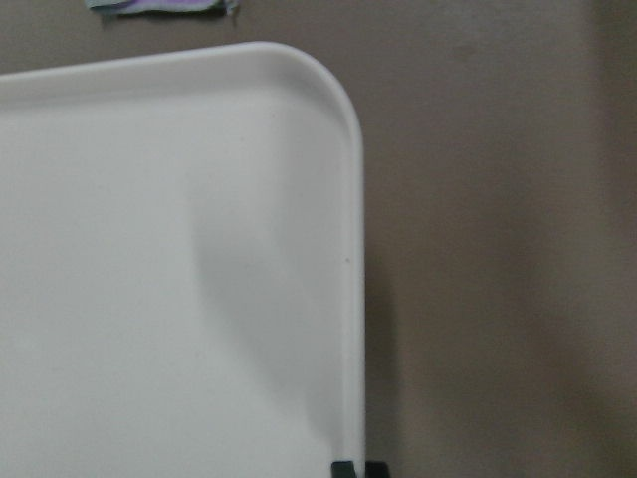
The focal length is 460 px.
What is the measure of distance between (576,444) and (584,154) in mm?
172

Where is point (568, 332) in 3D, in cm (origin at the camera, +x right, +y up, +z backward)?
(14.6, -5.6, -27.0)

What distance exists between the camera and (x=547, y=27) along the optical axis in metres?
0.26

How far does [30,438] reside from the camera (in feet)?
0.66

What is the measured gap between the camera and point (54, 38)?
36.2cm

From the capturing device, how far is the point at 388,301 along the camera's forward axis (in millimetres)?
301

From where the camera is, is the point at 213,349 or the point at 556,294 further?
the point at 556,294

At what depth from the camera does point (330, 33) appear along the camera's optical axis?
0.29 meters

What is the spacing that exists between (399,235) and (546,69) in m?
0.13

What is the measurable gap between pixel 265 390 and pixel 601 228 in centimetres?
20.7

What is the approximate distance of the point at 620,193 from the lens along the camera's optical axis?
253 mm

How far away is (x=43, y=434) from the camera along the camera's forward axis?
0.660 feet

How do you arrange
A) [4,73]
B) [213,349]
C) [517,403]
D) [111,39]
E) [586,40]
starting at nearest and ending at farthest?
[213,349] → [586,40] → [517,403] → [111,39] → [4,73]

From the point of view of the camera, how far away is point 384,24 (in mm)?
282

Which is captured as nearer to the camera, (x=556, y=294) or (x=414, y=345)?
(x=556, y=294)

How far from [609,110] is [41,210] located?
0.937ft

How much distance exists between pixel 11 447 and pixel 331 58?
0.27 metres

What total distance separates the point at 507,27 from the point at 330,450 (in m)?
0.24

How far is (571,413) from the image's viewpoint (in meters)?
0.27

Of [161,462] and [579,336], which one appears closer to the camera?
[161,462]

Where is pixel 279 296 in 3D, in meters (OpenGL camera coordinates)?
(-0.015, -0.022, -0.172)

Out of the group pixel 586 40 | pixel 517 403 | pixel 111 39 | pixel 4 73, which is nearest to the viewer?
pixel 586 40

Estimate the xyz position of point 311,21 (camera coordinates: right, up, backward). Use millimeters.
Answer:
(-6, 139, -296)
